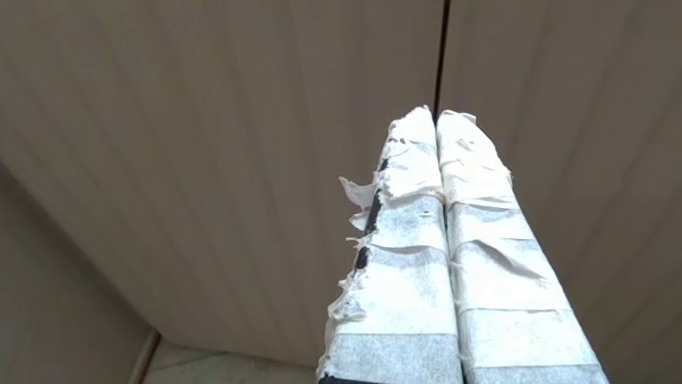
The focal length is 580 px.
How far is the cabinet @ (x=173, y=88) from pixel (x=266, y=371)?
I'd say 71.3 centimeters.
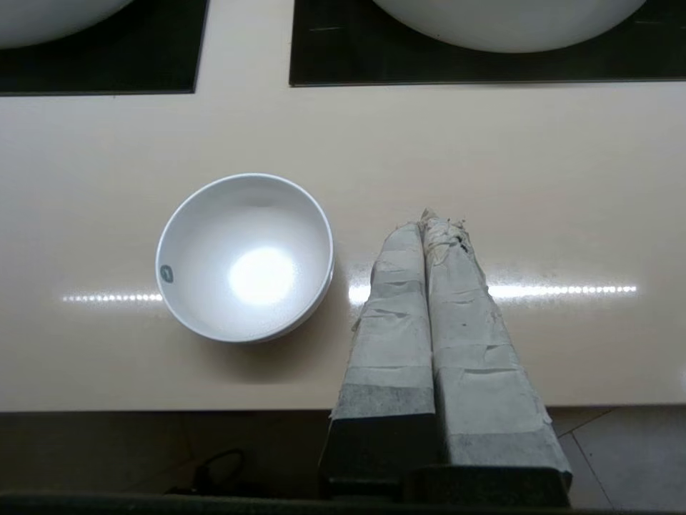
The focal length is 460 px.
How far is the dish @ (x=245, y=258) from the counter @ (x=604, y=178)?
I'd say 30.2 centimeters.
